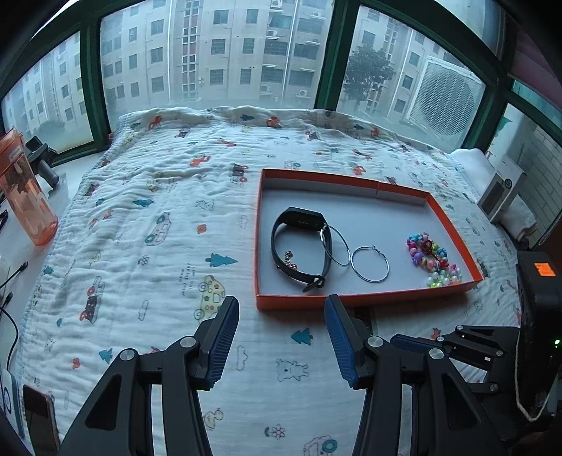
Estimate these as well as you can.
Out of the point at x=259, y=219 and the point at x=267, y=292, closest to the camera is the point at x=267, y=292.
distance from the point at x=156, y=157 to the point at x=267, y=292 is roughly 32.4 cm
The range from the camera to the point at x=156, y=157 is 32.6 cm.
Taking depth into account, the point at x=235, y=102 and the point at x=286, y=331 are 50.8 cm apart.
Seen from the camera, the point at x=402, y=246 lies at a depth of 26.1 cm.
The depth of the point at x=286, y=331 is 17.9 cm.
